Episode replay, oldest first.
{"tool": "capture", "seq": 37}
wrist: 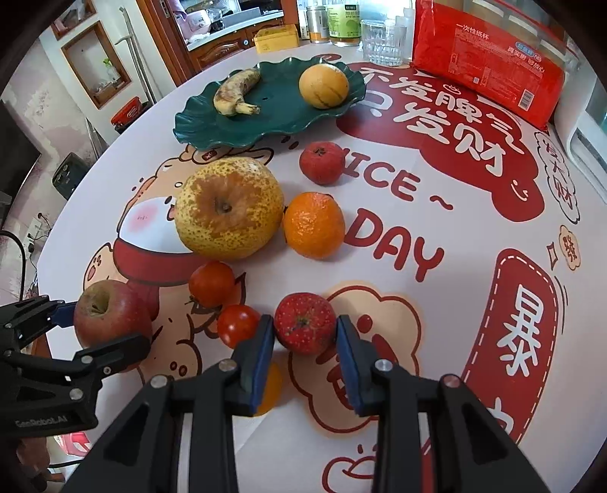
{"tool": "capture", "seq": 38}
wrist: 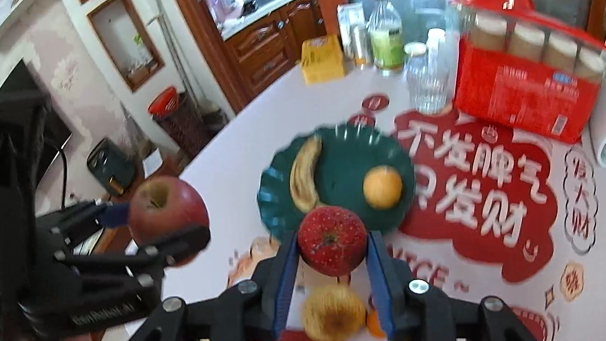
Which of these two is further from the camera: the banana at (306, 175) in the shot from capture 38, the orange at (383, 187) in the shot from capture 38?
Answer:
The banana lies farther out.
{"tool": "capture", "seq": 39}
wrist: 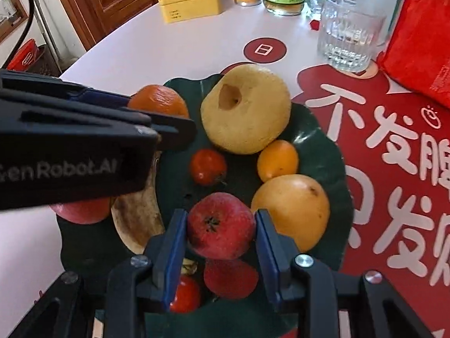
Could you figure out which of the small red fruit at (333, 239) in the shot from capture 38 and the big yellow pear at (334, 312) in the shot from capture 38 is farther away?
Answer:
I think the big yellow pear.
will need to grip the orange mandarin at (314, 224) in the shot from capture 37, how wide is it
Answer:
Something like 3.7 cm.
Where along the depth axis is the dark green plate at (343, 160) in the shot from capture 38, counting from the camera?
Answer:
Close to 42.3 cm.
